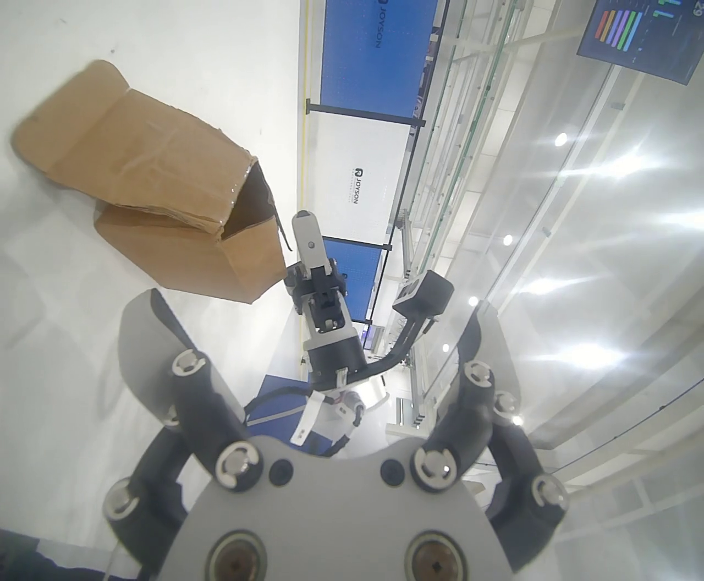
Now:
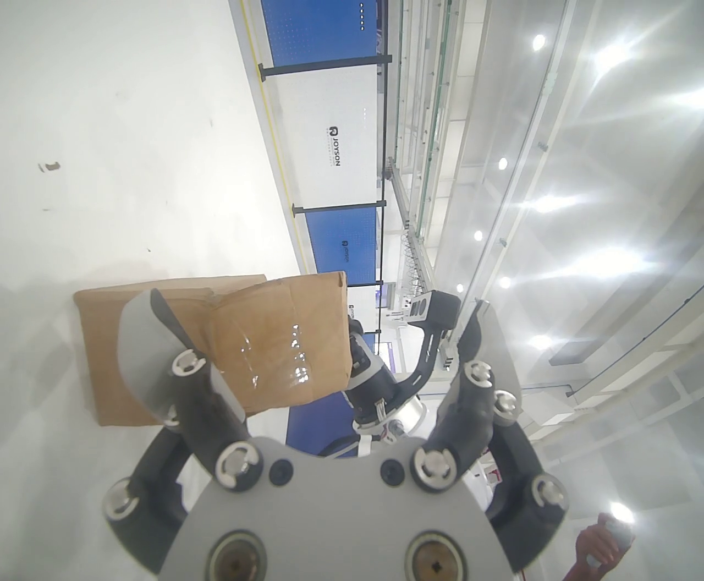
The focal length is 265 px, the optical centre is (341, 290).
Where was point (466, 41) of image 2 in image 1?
[495, 125]
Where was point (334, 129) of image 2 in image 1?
[360, 170]
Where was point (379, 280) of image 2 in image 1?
[369, 320]
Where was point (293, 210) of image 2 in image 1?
hidden
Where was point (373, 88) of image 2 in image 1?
[402, 145]
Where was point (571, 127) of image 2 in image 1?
[576, 221]
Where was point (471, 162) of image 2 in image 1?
[479, 231]
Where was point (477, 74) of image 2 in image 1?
[499, 155]
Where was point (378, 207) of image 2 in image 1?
[384, 250]
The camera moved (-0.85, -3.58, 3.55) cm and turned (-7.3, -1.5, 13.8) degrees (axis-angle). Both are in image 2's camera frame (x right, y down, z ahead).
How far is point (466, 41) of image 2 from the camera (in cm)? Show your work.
Match in image 1: (495, 125)
Lens distortion: too large to triangulate
Depth ≈ 399.6 cm
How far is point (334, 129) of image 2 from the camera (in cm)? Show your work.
Match in image 1: (360, 170)
Lens distortion: small
With the camera's turn undone = (360, 170) rotated by (7.3, 1.5, -13.8) degrees = (333, 125)
Shift in y = 125 − 129 = -4 px, too small to triangulate
Depth ≈ 274.2 cm
